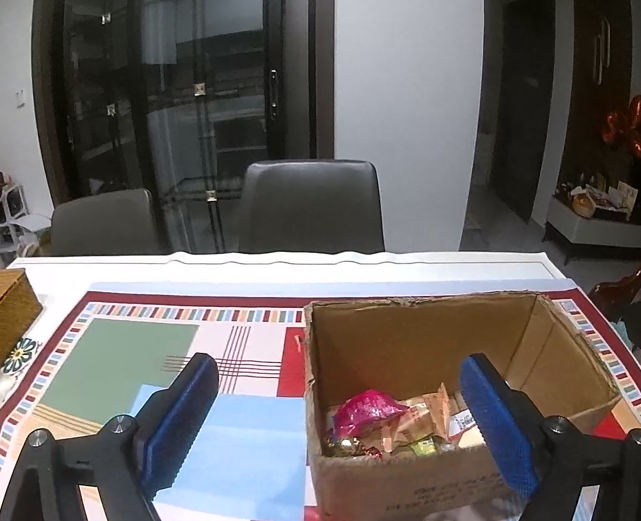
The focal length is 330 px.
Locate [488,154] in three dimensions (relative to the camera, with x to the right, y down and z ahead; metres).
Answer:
(1.781, -1.151, 3.090)

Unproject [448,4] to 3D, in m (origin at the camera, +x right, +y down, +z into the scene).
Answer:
(0.477, -1.002, 0.926)

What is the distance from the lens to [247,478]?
273 millimetres

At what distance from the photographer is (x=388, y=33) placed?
1016 mm

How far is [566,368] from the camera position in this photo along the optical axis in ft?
0.749

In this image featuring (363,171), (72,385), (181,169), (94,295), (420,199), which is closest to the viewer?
(72,385)

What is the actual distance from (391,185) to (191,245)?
42.73 inches

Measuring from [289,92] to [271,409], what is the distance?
4.100ft

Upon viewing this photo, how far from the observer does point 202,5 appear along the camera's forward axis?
1.045m

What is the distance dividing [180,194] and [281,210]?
2.976 feet

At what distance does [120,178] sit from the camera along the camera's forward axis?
59.41 inches

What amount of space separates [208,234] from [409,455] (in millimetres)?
1652

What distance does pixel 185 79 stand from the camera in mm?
1232

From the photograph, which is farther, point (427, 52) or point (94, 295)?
point (427, 52)

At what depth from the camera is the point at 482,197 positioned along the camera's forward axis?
303.9 cm

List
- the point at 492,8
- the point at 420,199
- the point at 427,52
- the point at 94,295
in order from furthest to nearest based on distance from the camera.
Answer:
1. the point at 492,8
2. the point at 420,199
3. the point at 427,52
4. the point at 94,295

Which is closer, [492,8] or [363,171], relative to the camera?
[363,171]

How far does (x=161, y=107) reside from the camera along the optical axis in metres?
1.299

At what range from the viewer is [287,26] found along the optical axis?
43.58 inches

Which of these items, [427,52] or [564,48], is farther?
[564,48]

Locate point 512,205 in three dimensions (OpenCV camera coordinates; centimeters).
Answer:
(185.6, -54.5, 278.8)

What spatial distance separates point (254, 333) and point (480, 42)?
52.43 inches

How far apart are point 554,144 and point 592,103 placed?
496 mm
